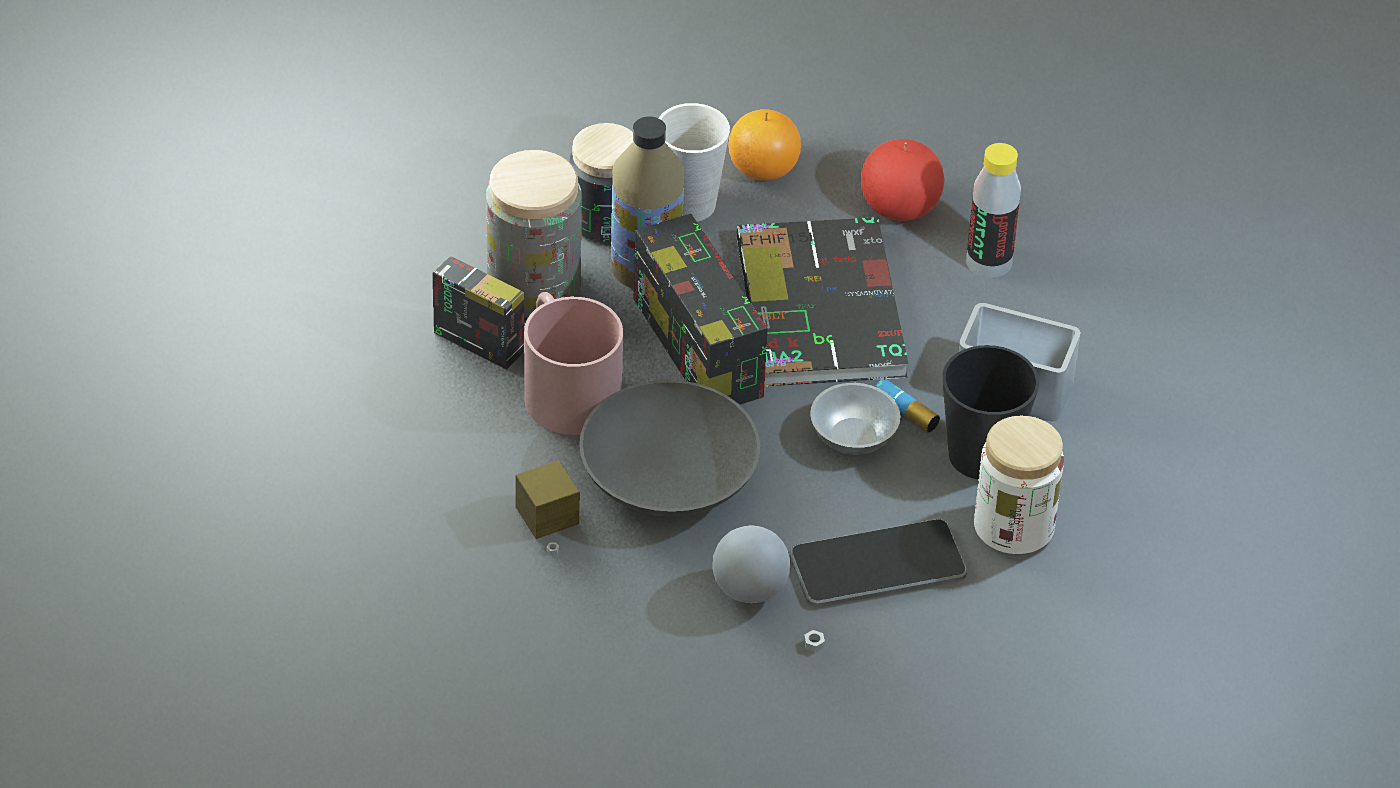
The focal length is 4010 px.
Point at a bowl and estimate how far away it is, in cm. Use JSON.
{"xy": [669, 447], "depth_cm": 357.0}
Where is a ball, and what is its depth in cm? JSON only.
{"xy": [751, 564], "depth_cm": 340.3}
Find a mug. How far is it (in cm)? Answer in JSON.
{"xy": [570, 360], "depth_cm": 363.6}
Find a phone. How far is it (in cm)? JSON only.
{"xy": [877, 562], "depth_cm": 347.6}
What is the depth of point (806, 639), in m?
3.412
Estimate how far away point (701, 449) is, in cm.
357.0
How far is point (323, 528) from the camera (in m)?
3.496
